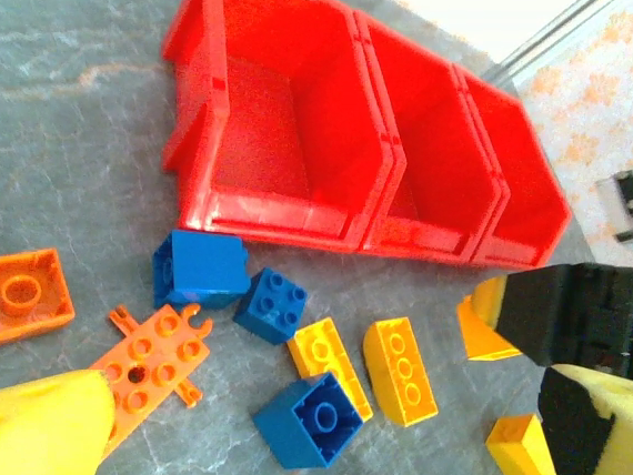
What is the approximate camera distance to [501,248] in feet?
1.258

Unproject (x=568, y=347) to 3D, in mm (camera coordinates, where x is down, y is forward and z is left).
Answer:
(60, 237, -137)

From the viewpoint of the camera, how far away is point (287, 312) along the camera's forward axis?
0.802 ft

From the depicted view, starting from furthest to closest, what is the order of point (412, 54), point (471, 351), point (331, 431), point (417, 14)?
point (417, 14) → point (412, 54) → point (471, 351) → point (331, 431)

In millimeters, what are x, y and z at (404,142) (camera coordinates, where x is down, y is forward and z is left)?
(-92, 419, -85)

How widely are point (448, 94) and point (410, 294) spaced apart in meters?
0.180

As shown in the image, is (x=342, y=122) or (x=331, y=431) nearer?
(x=331, y=431)

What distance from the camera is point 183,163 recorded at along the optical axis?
9.94 inches

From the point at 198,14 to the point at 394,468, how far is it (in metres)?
0.305

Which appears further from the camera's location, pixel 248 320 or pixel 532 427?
pixel 532 427

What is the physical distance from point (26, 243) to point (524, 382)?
394 mm

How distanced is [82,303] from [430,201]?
28.6 centimetres

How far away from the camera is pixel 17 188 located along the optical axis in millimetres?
211

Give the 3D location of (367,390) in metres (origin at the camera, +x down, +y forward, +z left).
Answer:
(0.099, 0.285, -0.033)

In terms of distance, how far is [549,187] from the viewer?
1.379ft

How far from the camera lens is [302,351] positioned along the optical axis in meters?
0.260

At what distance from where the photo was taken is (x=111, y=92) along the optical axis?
10.43 inches

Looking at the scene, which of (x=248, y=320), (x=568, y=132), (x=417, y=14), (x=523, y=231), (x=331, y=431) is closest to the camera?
(x=331, y=431)

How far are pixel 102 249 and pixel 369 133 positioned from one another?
0.559 ft

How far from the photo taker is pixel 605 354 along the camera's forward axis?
0.216 m

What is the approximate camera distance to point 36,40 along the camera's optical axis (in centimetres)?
25.0

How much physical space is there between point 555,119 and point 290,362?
27.01 inches

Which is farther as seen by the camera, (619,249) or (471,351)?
(619,249)
